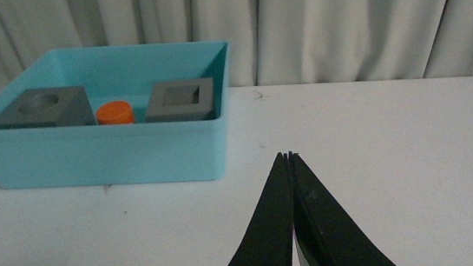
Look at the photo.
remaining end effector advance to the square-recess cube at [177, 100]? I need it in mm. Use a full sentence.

Along where the gripper points, the separation between its tips and the square-recess cube at [177, 100] is 337 mm.

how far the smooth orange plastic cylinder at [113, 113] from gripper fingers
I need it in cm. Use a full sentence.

The gap between the jaw tips and the smooth orange plastic cylinder at [113, 113] is about 41.5 cm.

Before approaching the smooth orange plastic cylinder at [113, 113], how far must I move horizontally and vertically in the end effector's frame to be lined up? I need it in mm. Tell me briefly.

Go 190 mm to the left and 201 mm down.

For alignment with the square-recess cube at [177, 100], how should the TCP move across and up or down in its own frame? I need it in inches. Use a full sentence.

The gripper should go 4.2 in to the left and 7.8 in down.

